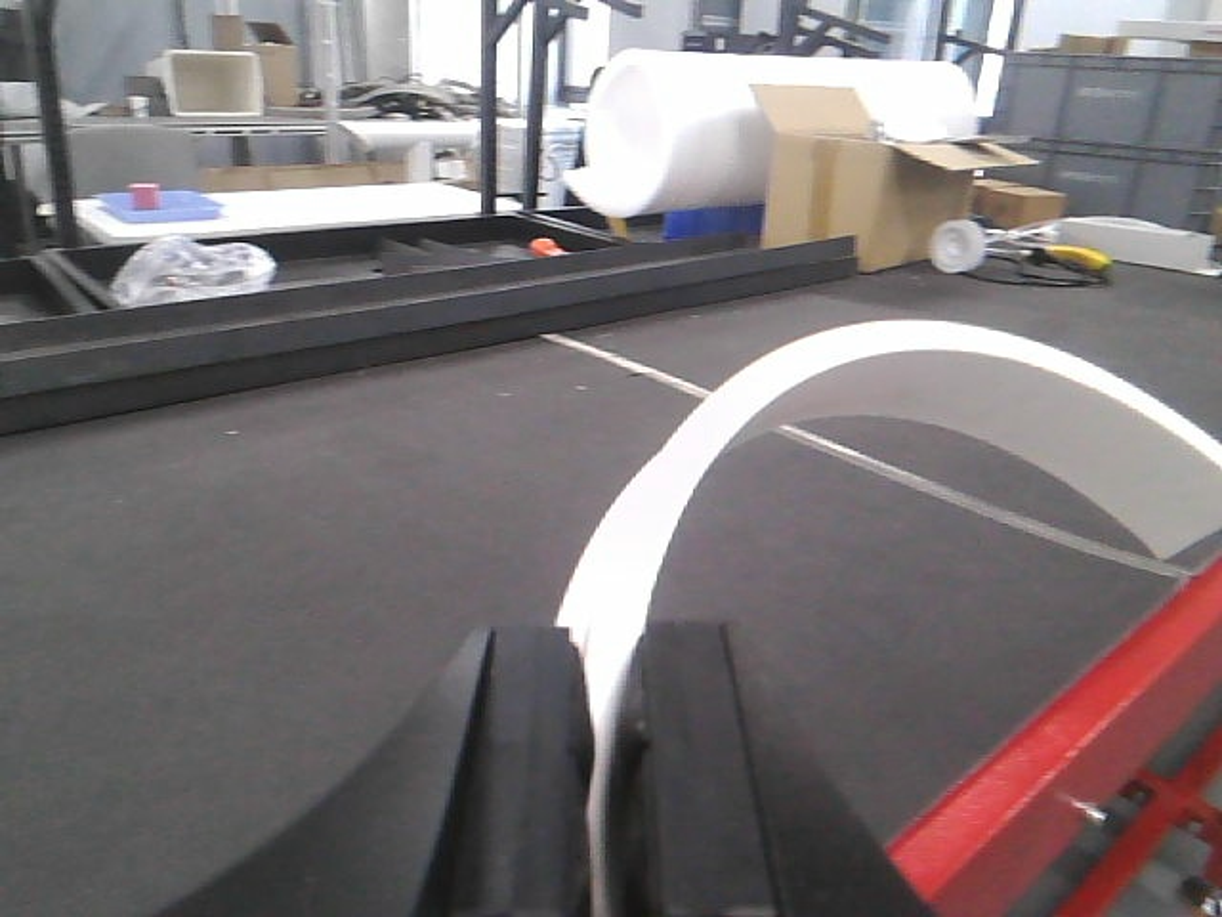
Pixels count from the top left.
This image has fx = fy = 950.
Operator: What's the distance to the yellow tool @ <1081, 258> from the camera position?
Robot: 194.1 cm
